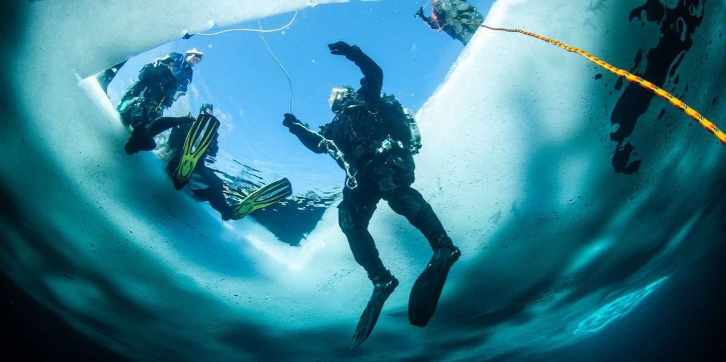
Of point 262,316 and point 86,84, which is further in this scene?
point 262,316

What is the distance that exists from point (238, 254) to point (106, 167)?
3206mm

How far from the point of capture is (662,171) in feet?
24.5

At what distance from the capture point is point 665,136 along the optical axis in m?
6.71

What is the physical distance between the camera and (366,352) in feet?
36.7

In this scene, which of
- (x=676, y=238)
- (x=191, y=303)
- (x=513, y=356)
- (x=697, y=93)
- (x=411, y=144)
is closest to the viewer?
(x=411, y=144)

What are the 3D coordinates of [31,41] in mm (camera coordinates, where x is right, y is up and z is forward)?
(-4823, 2031, 4148)

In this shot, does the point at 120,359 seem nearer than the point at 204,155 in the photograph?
No

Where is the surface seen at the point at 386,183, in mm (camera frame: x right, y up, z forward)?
(336, -35, 4113)

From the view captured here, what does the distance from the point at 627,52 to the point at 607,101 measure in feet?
2.97

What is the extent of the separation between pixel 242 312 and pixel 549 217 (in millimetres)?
9006

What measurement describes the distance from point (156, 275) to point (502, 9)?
9691 millimetres

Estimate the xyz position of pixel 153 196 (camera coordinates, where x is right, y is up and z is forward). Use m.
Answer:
(-4.42, -0.33, 6.04)

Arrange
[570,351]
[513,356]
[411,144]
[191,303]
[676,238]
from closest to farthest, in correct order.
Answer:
1. [411,144]
2. [191,303]
3. [676,238]
4. [513,356]
5. [570,351]

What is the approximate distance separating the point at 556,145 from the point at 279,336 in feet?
32.5

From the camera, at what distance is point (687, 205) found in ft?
30.6

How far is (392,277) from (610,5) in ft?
18.5

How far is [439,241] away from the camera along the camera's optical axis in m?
3.86

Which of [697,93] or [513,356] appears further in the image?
[513,356]

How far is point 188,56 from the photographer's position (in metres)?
4.90

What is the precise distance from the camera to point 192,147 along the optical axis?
473cm

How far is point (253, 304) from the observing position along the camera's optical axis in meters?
8.27

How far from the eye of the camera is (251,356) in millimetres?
11109
